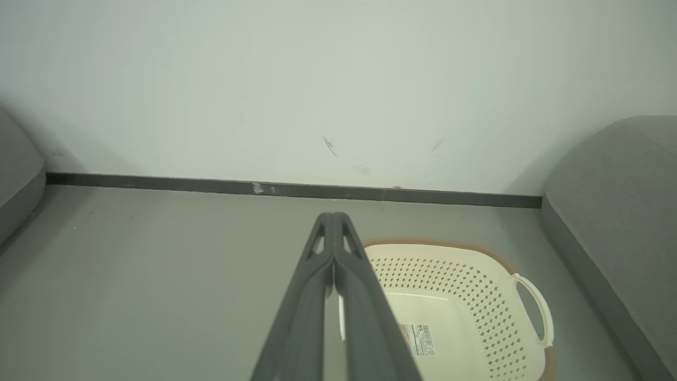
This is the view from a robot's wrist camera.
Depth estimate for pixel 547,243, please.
Looks like 63.7 cm.
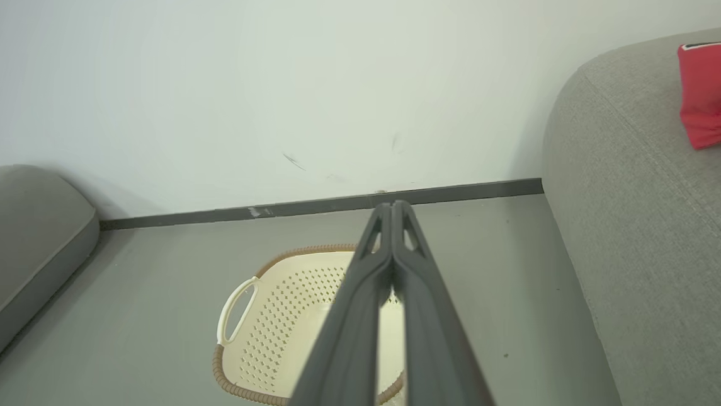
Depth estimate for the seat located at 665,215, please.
Looks like 22.8 cm.
